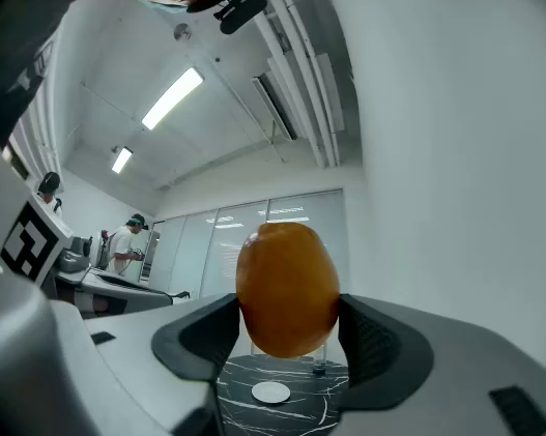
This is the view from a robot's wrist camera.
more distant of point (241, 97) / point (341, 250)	Point (241, 97)
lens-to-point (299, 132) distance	174 centimetres
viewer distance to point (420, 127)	27 centimetres
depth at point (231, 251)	233 centimetres
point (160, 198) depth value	452 centimetres
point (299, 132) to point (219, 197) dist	194 centimetres
